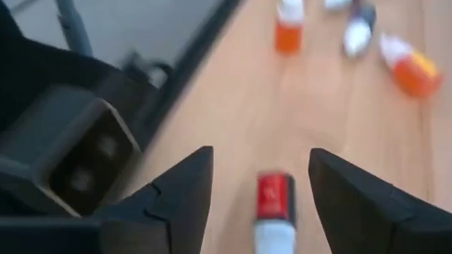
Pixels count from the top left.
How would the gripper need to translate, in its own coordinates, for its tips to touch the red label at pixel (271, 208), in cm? Right 0.3 cm, down 3.1 cm, forward 1.0 cm
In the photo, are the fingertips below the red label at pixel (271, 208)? No
